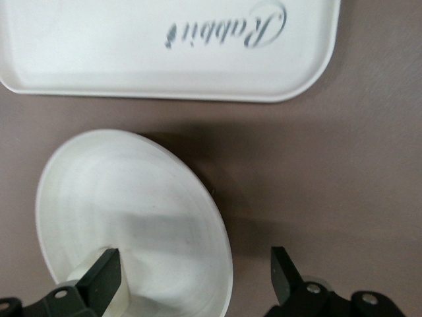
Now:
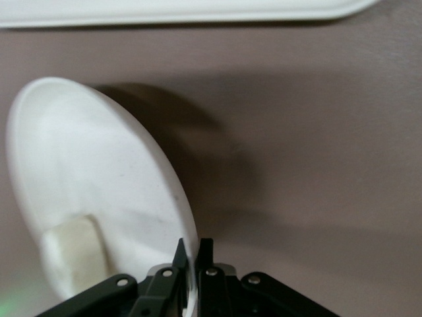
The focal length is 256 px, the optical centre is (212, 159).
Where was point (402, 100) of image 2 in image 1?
[330, 157]
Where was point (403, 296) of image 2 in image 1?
out of view
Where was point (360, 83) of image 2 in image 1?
[300, 145]
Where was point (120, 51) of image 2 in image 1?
[123, 114]
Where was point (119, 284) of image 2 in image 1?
on the gripper
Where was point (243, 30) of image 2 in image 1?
[215, 104]
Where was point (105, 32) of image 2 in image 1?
[113, 99]
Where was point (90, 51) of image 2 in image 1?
[99, 113]
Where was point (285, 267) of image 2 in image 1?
[255, 294]
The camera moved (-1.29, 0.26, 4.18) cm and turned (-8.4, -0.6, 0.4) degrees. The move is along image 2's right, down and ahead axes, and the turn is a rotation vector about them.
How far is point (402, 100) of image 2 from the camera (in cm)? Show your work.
Same point in image 1: (330, 157)
Lens distortion: small
Without the rotation = (330, 157) rotated by (8.4, 0.6, -0.4) degrees = (335, 118)
Parallax in x = 335 - 402 = -67 px
Pixels from centre = 335 - 212 = 123 px
Depth = (focal length * move right - pixels from centre * move ahead) / parallax = (256 * (-1.29) - 123 * 4.18) / (-67) = (-330.24 - 514.14) / (-67) = -844.38 / (-67) = 12.6 cm
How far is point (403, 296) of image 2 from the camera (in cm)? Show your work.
Same point in image 1: out of view, so can't triangulate
Estimated depth ≈ 15.2 cm
